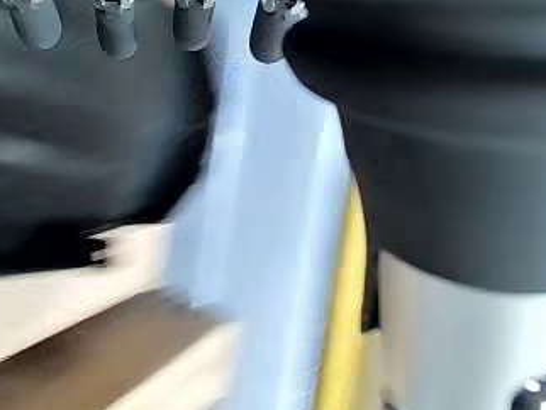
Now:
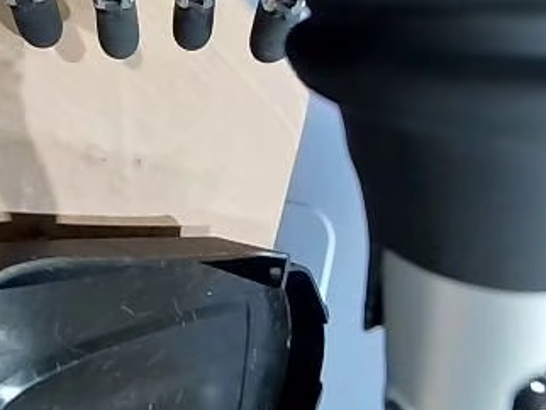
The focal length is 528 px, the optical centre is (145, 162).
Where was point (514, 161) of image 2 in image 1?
on the gripper
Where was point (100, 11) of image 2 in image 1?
on the gripper
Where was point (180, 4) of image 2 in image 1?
on the gripper
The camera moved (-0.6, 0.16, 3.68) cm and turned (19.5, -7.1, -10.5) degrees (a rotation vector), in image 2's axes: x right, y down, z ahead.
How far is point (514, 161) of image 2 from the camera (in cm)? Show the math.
In image 1: it moves with the camera, so can't triangulate
Depth ≈ 5.3 cm
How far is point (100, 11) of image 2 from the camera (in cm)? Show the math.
In image 1: it moves with the camera, so can't triangulate
Depth ≈ 18.5 cm
